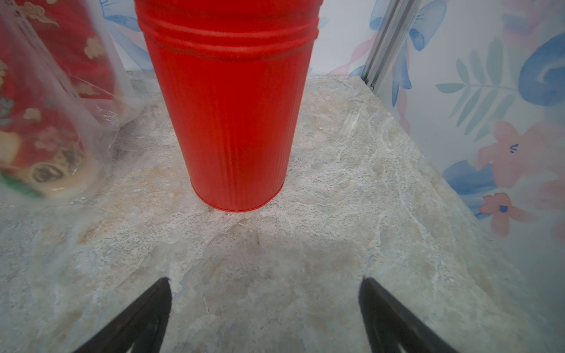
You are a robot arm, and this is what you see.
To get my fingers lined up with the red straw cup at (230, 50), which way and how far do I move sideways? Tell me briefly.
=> Maybe 0.019 meters to the left.
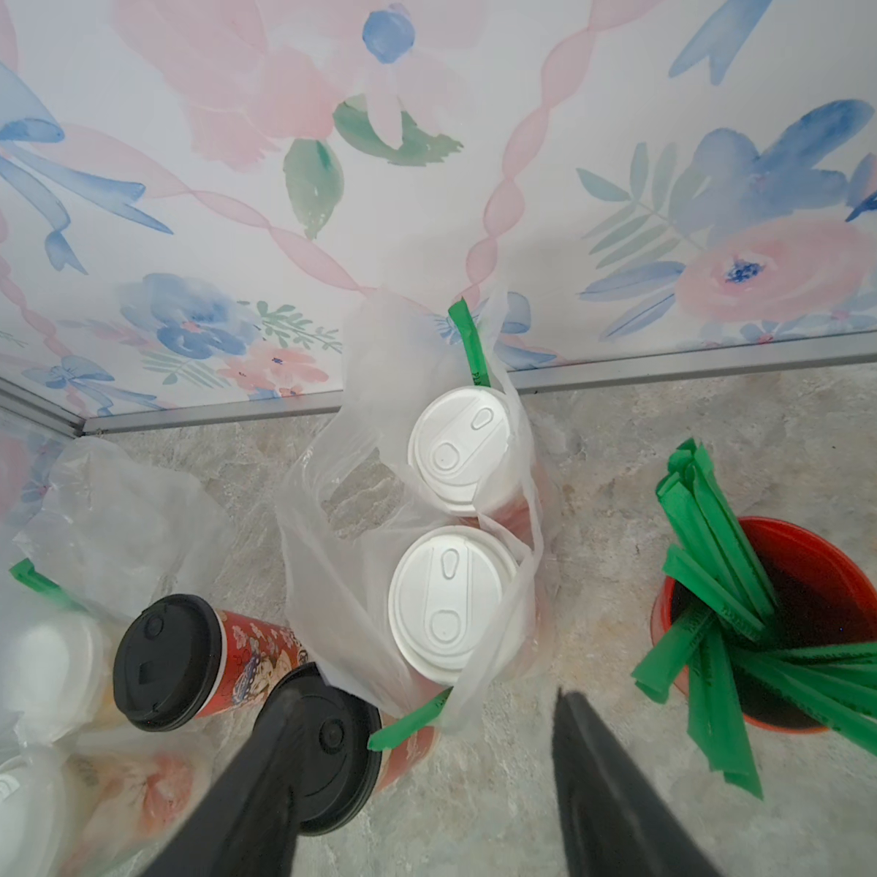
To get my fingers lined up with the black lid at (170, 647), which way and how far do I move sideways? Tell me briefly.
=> Maybe 0.196 meters to the left.
